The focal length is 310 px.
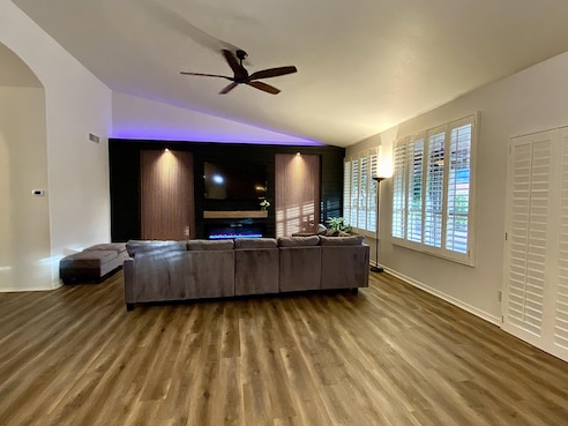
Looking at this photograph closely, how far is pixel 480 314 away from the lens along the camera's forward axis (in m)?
3.62

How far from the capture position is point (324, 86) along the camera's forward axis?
4.43m

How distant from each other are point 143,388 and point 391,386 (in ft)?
5.99

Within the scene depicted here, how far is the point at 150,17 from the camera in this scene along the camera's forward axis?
11.8ft

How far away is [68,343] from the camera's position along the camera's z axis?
3013 mm

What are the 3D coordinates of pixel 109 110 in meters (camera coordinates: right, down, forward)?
(-4.02, -2.36, 7.27)

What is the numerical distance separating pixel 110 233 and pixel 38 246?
272cm

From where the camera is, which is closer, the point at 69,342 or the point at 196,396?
the point at 196,396

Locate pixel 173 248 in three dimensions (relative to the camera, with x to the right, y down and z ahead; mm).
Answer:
(-1410, 460, 4043)

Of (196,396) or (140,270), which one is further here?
(140,270)

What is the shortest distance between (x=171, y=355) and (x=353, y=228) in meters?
5.47

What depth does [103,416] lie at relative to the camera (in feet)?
6.56

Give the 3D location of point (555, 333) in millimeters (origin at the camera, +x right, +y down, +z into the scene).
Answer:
(2432, 1073, 2763)

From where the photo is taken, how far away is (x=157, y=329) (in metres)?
3.32

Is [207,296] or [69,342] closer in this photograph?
[69,342]

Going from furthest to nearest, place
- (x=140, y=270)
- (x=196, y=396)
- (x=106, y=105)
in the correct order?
(x=106, y=105), (x=140, y=270), (x=196, y=396)

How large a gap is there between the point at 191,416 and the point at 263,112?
18.4 ft

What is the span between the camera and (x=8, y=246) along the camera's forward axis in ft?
14.7

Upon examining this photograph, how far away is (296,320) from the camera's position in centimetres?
358

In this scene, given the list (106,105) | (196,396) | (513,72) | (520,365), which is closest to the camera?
(196,396)

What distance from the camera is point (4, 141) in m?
4.41

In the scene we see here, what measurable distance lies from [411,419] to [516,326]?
1.95m

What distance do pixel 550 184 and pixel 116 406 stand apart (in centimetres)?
393
